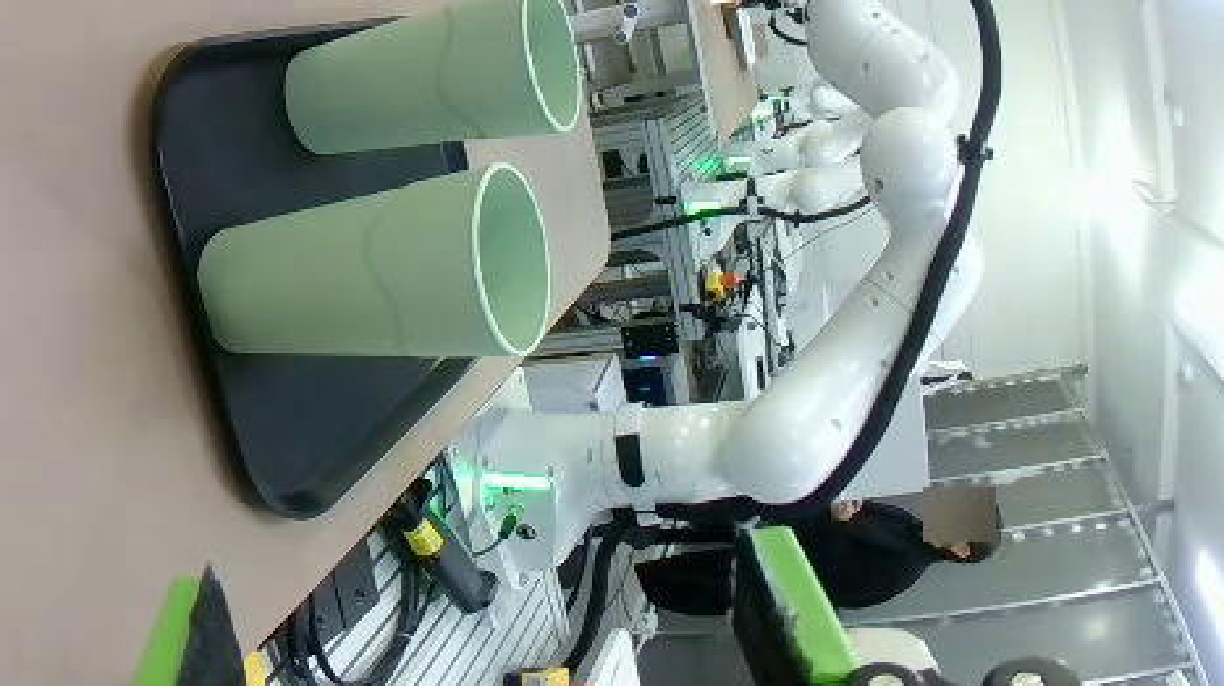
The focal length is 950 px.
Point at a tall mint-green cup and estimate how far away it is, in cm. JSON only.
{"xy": [431, 268], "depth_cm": 39.3}
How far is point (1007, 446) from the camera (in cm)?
436.1
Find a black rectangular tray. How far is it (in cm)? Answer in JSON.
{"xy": [307, 425], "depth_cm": 53.1}
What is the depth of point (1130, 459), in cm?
383.8
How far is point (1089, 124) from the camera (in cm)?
411.5
